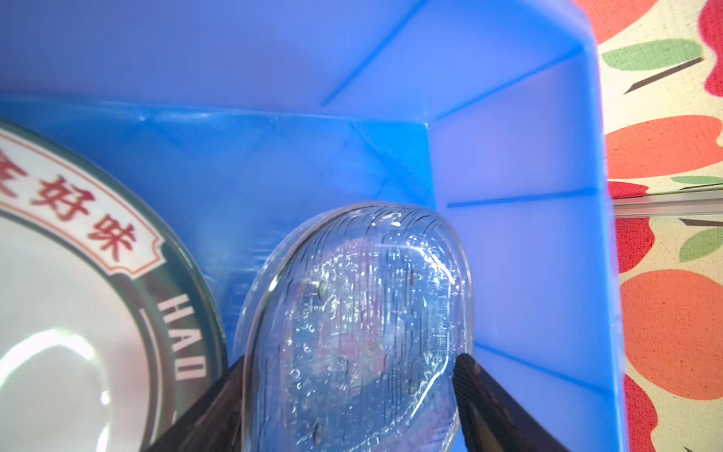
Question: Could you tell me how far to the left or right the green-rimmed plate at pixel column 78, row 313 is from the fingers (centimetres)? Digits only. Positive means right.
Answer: -9.0

